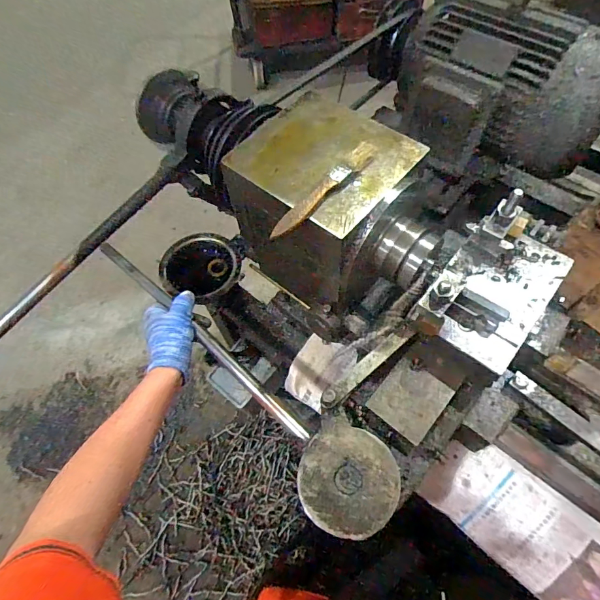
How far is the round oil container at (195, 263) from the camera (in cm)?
69.2
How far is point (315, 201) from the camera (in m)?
0.398
